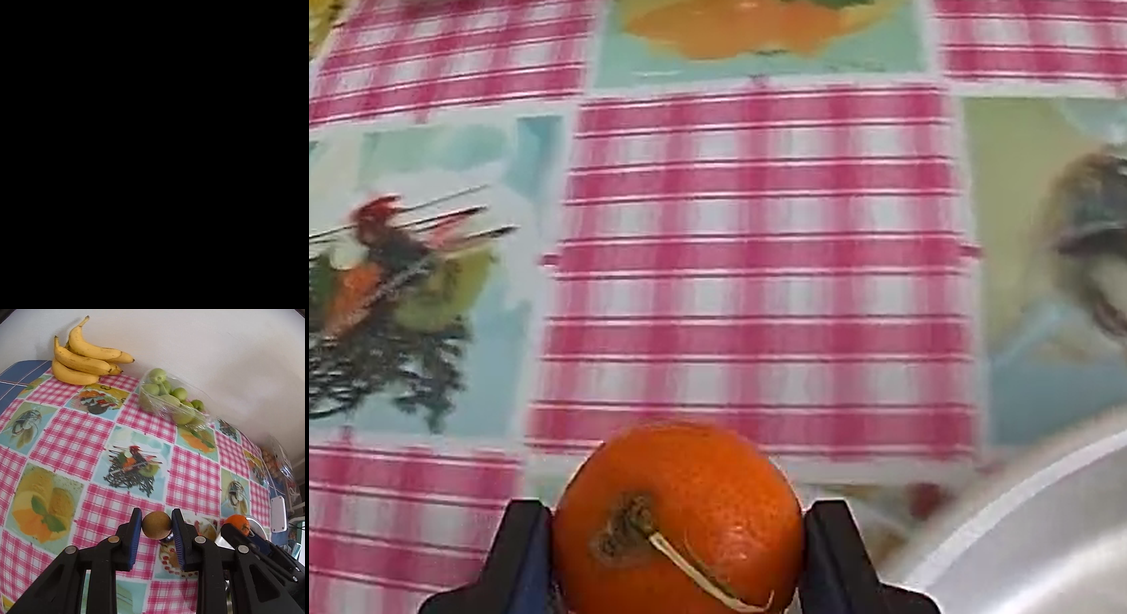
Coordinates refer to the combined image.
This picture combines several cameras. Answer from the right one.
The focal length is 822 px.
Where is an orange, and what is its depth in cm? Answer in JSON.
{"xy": [680, 533], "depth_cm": 10.4}
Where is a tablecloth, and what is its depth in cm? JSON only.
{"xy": [752, 195], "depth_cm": 24.7}
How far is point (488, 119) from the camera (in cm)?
28.0
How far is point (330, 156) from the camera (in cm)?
29.1
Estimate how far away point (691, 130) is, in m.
0.262
